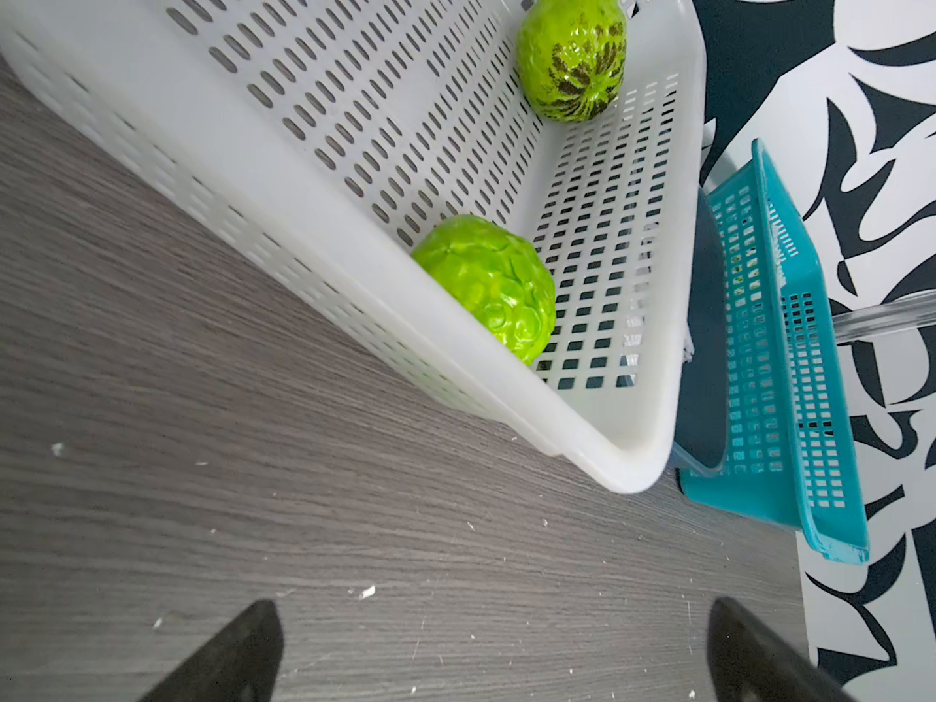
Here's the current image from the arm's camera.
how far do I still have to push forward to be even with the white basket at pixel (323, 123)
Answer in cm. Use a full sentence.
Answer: Along the tool axis, the white basket at pixel (323, 123) sits beyond the tool tip by 17.1 centimeters.
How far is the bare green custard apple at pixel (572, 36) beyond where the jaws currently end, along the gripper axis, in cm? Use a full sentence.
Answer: Measured along the approach axis, the fingertips are short of the bare green custard apple at pixel (572, 36) by 27.1 centimeters.
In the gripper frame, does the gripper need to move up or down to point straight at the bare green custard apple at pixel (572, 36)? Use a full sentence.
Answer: For pointing at the bare green custard apple at pixel (572, 36), the required vertical shift in the gripper's own frame is up.
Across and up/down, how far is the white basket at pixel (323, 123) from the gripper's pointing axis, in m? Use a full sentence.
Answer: Aligning the claw with the white basket at pixel (323, 123) in the tool frame takes 0.075 meters left and 0.095 meters up.
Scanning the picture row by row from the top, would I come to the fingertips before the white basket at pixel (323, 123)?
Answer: No.
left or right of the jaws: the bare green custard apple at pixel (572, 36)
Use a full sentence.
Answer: For alignment with the bare green custard apple at pixel (572, 36), the direction of travel is right.
